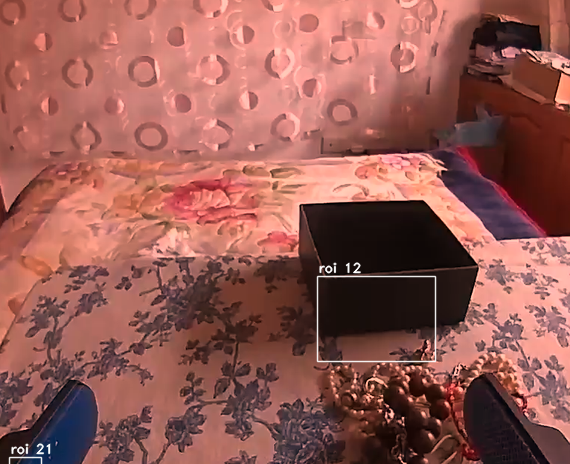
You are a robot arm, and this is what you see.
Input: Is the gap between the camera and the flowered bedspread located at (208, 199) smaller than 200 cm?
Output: Yes.
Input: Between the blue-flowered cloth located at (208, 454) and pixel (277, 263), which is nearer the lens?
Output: The blue-flowered cloth located at (208, 454).
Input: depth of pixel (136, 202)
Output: 126.6 cm.
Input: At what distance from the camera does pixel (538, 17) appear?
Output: 188.1 cm.
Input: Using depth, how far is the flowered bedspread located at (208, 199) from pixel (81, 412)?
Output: 120.4 cm.
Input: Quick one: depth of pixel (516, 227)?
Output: 113.3 cm.
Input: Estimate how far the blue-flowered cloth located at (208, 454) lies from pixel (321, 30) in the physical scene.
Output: 208.6 cm.
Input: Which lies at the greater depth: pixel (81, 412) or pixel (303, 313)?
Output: Pixel (303, 313).
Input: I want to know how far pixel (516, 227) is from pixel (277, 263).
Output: 93.9 cm.
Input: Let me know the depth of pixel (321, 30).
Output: 201.9 cm.
